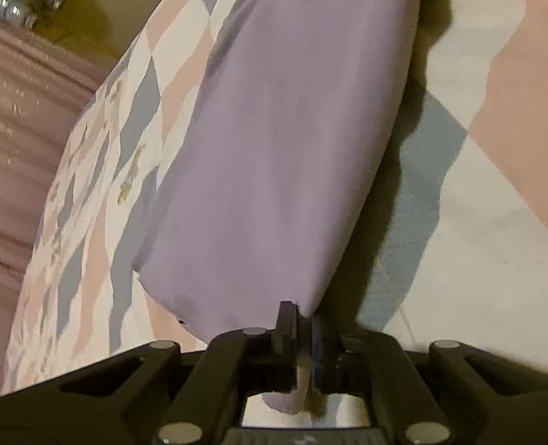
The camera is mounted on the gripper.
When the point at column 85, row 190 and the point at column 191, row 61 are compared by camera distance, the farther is the point at column 85, row 190.
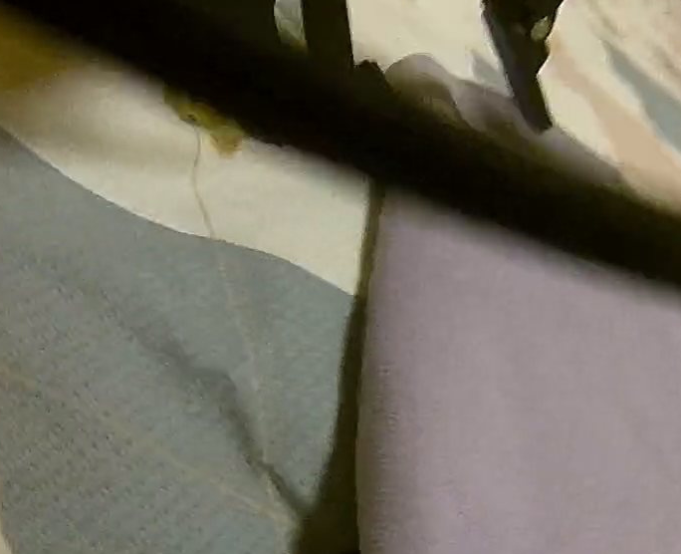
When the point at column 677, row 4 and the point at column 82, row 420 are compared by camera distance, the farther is the point at column 677, row 4.
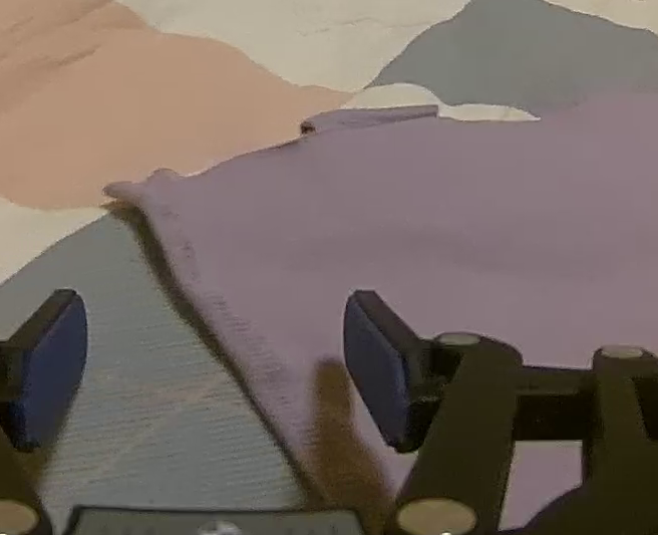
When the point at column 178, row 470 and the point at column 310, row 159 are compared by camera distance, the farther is the point at column 310, row 159.
